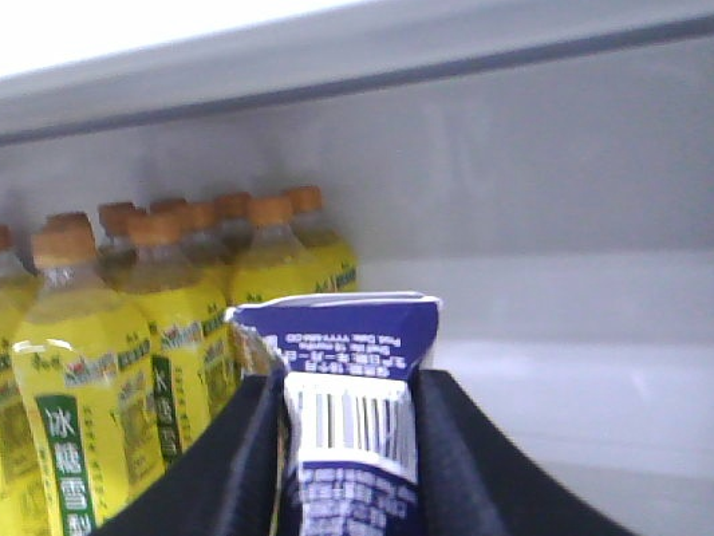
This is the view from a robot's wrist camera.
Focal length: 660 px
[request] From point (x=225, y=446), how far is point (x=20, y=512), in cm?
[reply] 35.4
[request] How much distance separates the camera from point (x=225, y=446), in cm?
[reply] 8.9
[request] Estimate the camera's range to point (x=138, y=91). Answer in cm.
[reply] 21.3
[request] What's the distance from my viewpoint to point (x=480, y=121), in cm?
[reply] 45.7
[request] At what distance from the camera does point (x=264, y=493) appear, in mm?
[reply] 95
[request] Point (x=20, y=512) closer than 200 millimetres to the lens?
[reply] nope
